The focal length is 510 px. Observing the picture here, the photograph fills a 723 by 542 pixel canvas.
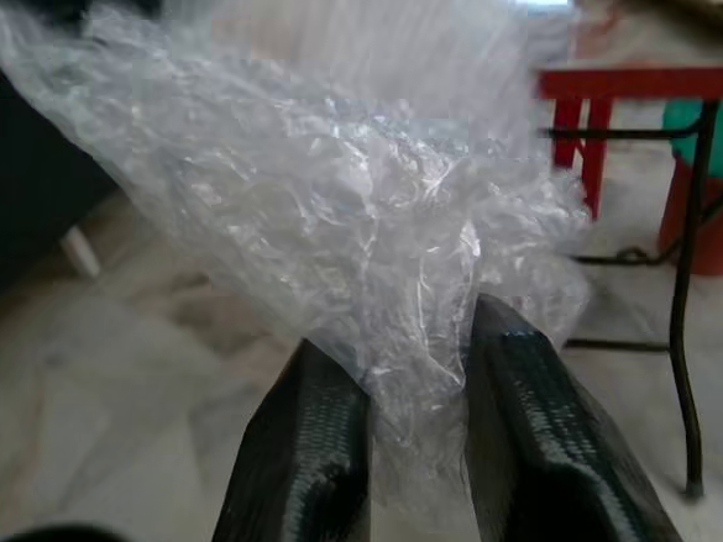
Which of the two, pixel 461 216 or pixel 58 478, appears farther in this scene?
pixel 58 478

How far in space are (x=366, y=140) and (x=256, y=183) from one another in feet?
0.074

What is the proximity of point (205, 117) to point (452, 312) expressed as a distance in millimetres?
57

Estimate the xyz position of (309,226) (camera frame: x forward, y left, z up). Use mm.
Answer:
(84, 9, 7)

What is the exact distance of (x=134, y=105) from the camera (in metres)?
0.093

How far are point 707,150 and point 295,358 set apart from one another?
0.830 meters

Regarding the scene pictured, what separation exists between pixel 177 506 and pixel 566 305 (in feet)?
2.995

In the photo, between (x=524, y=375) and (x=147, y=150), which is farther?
(x=147, y=150)

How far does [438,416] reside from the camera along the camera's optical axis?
0.077 metres

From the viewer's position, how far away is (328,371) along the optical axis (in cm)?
6.8

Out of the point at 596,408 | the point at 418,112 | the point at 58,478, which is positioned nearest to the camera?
the point at 596,408

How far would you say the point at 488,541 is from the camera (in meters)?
0.068

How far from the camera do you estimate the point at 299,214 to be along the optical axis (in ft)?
0.278

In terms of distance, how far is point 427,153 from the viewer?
3.82 inches

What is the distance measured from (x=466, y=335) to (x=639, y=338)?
1048mm

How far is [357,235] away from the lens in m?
0.084

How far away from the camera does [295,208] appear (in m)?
0.085

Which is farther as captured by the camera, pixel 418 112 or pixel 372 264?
pixel 418 112

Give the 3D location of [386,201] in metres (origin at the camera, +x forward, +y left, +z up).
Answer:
(0.089, -0.004, 0.012)

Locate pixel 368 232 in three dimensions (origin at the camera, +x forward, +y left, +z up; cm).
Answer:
(8.5, -0.1, 0.6)

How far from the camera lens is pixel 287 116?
0.095 metres

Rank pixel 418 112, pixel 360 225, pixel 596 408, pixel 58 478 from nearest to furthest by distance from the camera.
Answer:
pixel 596 408
pixel 360 225
pixel 418 112
pixel 58 478
